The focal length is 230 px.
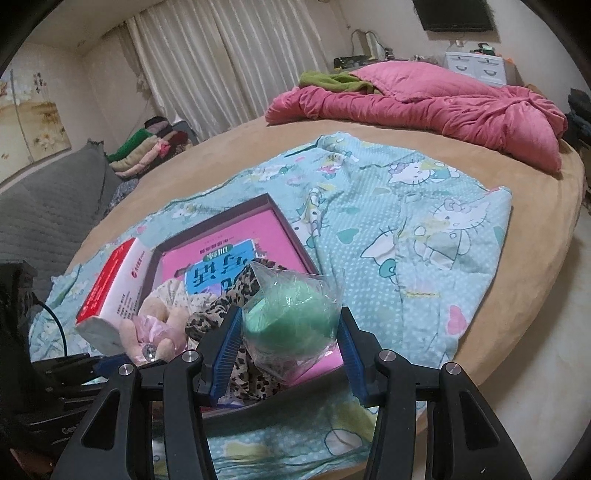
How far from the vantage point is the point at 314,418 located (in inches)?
5.47

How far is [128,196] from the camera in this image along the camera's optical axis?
113.0cm

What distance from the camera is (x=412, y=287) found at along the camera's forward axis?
0.620 ft

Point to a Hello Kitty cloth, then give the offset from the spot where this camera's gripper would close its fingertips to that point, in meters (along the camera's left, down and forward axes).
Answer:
[406, 222], offset (-0.138, -0.073, 0.120)

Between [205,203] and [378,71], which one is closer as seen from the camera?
[205,203]

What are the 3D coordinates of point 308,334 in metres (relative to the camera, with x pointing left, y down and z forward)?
(-0.007, 0.036, 0.097)

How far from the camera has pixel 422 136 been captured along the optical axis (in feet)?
1.483

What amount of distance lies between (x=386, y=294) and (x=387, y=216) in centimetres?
11.5

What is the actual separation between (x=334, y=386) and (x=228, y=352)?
10.6 centimetres

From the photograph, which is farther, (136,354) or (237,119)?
(237,119)

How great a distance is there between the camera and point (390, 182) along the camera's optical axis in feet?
1.057

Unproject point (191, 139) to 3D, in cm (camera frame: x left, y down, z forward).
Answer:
(118.0, -134.9, 228.3)

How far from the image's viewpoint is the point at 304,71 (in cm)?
230.3

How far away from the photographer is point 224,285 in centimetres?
27.4

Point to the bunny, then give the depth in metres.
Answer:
[155, 329], 0.163 metres

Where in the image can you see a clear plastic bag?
(292,318)

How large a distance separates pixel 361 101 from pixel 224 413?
84.5 centimetres

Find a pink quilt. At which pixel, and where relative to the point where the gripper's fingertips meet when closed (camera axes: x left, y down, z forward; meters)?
[425, 100], offset (-0.359, -0.447, 0.303)

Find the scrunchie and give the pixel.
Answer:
[222,310]

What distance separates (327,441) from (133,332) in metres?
0.185

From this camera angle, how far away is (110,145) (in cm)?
188.3
